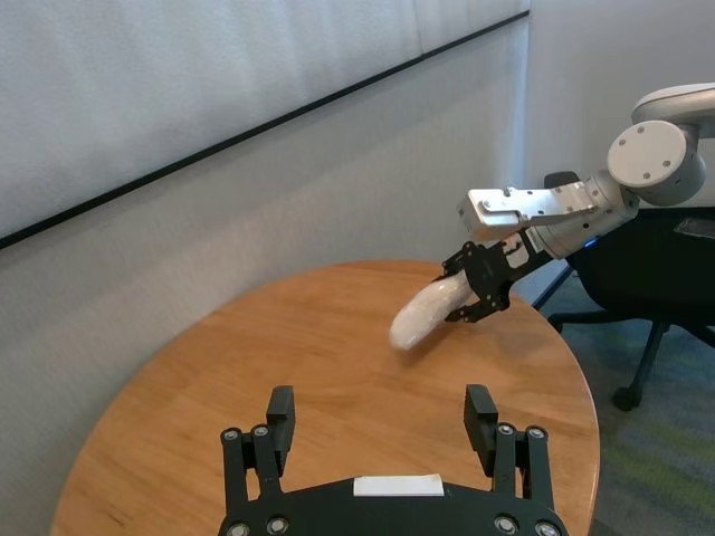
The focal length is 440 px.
lens-to-surface at <463, 160> distance: 111 cm
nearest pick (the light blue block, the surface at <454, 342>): not found
farther item, the black office chair vs the surface at <220, 509>: the black office chair
point-to-point distance the surface at <418, 318>–the surface at <82, 460>: 44 cm
